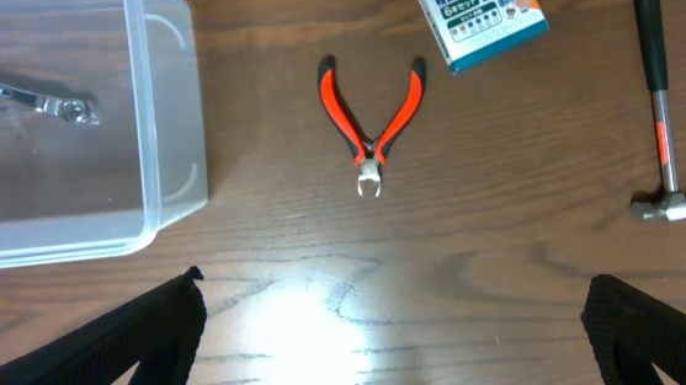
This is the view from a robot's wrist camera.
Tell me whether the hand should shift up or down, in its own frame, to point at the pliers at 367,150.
It's down in the gripper's frame.

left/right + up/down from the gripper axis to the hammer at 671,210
Go 215 millimeters right and 90 millimeters down.

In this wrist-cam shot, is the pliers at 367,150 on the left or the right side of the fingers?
The answer is left.

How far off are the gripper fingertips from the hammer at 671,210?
approx 302 millimeters

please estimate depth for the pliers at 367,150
Roughly 313 millimeters.

